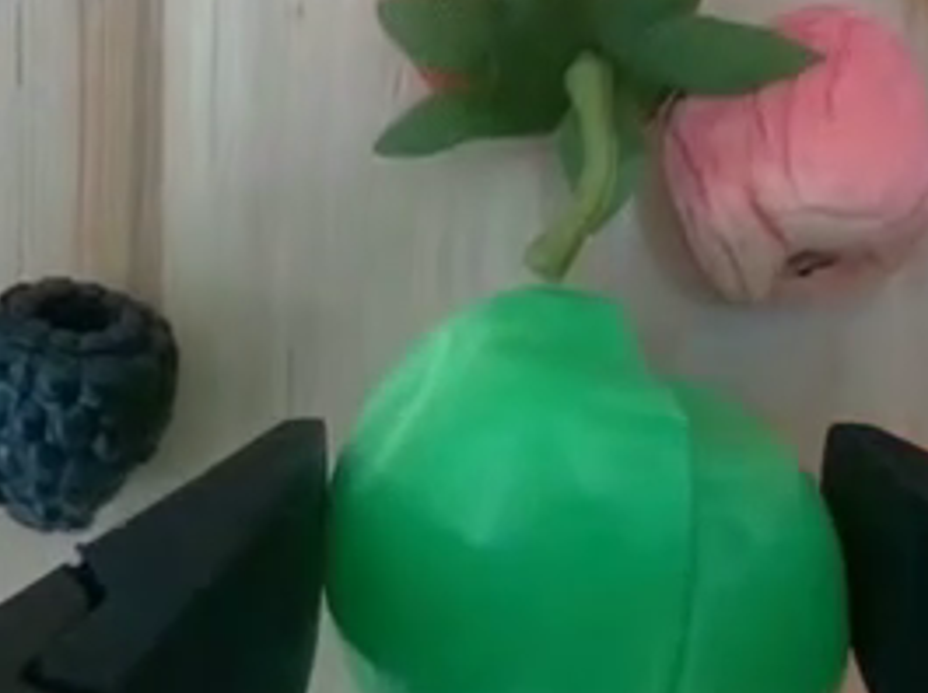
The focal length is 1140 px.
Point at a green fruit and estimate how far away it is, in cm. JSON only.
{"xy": [583, 537], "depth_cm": 8.3}
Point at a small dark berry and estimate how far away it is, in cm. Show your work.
Pixel: (61, 379)
Opposite edges: (16, 518), (93, 286)
Size in the image = √((93 - 16)² + (518 - 286)²) = 244 px
Real size ≈ 2.5 cm
Distance from the camera = focal length · real size / size in the image = 1140 · 2.5 / 244 = 11.7 cm
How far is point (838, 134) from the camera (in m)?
0.11
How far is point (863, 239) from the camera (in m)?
0.11
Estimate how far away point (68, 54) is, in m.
0.13
